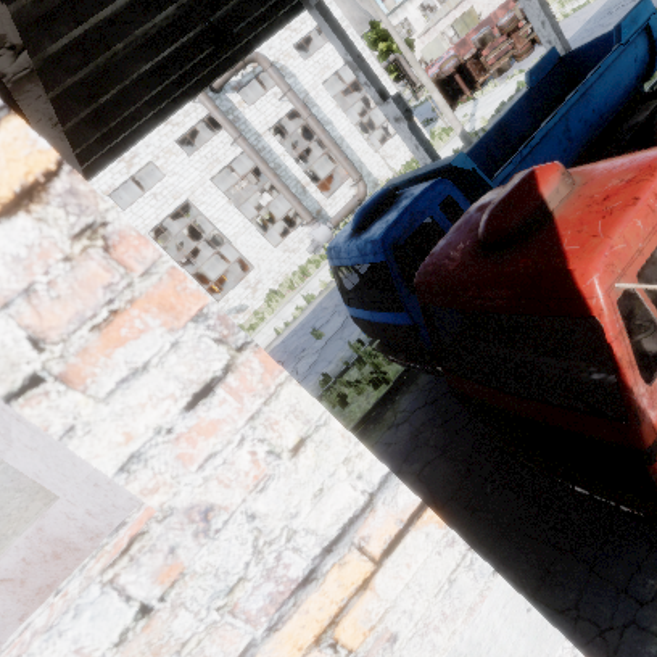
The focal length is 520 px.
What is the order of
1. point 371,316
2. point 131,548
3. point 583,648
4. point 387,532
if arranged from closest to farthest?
point 131,548 → point 387,532 → point 583,648 → point 371,316

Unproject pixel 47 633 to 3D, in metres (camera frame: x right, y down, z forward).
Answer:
(-0.41, 0.46, 0.84)

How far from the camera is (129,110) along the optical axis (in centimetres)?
1005

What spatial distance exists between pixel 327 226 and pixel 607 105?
21640 mm

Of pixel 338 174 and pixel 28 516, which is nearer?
pixel 28 516

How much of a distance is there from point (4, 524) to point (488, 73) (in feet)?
120

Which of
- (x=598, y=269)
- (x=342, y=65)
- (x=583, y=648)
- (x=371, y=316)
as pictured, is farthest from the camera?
(x=342, y=65)

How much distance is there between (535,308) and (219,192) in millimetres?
27843

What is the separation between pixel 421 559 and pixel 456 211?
1023 centimetres

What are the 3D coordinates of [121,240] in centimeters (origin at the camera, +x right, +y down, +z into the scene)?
(-30, -13, 83)

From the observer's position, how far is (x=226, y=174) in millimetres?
46804

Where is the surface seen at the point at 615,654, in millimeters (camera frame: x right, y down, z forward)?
(2945, 3338, 4925)

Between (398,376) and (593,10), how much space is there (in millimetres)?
29709

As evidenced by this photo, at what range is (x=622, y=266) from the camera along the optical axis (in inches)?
141

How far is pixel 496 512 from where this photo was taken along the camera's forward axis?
736 centimetres

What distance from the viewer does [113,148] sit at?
38.9ft

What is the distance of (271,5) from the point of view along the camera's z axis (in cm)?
1162

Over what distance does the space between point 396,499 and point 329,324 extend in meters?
18.4

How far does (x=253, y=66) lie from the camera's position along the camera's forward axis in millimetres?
29909

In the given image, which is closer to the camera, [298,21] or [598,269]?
[598,269]

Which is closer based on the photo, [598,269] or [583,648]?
[598,269]

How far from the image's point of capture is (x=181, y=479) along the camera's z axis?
888 mm

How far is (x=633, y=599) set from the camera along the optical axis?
5.15 m
